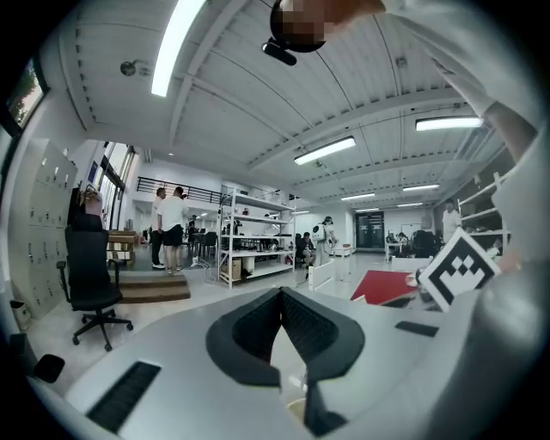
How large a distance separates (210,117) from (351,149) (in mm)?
2777

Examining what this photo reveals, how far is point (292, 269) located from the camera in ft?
12.560

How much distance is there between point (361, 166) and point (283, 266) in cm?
346.5

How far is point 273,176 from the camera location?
388.2 centimetres

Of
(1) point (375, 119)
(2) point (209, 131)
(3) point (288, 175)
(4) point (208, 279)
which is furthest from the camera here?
(3) point (288, 175)

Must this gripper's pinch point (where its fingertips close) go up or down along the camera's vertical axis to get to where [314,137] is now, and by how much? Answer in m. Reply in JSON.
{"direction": "up", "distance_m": 1.502}

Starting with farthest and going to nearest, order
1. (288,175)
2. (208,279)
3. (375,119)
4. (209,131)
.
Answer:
(288,175) > (208,279) > (209,131) > (375,119)

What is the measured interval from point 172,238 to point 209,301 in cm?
134.9

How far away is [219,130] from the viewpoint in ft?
6.356

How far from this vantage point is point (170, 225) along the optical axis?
6.545ft

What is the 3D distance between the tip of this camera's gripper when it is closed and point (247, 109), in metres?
2.278

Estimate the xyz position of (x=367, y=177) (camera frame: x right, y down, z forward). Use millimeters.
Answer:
(2791, -1424, 3453)

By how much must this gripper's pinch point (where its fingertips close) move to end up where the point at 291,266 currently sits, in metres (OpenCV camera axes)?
(0.384, 1.201, 3.456)

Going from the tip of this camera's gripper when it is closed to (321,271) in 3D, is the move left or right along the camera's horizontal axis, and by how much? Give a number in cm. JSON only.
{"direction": "right", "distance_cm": 26.1}

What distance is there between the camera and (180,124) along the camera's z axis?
5.270 ft

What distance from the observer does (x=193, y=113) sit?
1469 millimetres

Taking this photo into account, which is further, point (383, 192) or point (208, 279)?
point (383, 192)

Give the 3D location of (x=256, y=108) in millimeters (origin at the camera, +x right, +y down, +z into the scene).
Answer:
(-319, -1704, 1543)

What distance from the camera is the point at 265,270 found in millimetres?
3049

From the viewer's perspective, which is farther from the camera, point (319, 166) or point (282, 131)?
point (319, 166)

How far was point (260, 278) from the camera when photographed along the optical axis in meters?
2.871

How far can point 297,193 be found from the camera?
4658 mm

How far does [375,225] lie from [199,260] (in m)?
6.817

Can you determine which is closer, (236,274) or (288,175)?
(236,274)

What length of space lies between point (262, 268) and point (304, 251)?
159.2 centimetres

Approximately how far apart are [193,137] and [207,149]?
1.492 ft

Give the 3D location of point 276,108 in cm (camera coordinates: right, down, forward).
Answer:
(-2.5, -169.4, 154.7)
